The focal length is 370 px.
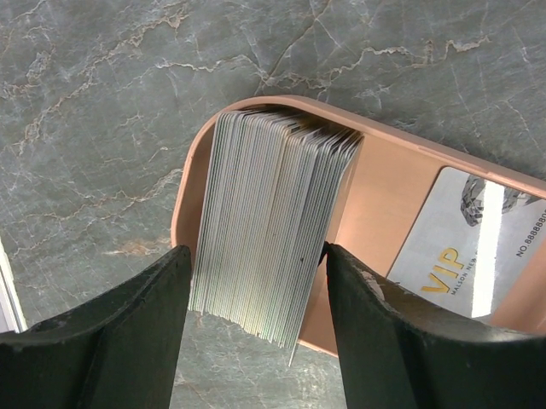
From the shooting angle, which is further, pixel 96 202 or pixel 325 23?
pixel 96 202

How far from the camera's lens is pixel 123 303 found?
0.281ft

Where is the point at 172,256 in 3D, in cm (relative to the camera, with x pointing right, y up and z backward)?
(-3.4, -1.8, -12.5)

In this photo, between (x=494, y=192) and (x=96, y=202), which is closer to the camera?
(x=494, y=192)

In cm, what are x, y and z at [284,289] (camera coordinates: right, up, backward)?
(0.4, -3.2, -14.0)

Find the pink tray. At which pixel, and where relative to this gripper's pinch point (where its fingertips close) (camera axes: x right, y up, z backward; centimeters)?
[380, 162], offset (5.7, 3.9, -2.6)

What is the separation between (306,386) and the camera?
0.231 m

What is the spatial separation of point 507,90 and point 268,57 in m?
0.105

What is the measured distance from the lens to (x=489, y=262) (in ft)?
0.577

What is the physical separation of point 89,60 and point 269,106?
113 mm

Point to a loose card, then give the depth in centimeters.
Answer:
(474, 247), 17.5 centimeters

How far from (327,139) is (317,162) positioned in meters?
0.012

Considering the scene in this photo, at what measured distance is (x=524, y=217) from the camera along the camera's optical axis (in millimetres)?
166

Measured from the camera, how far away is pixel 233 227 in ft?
0.453

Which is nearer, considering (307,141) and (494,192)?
(307,141)

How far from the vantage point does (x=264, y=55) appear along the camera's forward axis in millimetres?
174

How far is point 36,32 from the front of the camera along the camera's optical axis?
0.637 ft

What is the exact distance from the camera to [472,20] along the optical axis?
15.3 cm

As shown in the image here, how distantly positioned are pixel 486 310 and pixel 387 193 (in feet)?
0.252

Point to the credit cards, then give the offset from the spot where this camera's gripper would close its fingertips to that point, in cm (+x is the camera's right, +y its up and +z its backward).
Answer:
[270,213], offset (0.5, 1.6, 1.6)
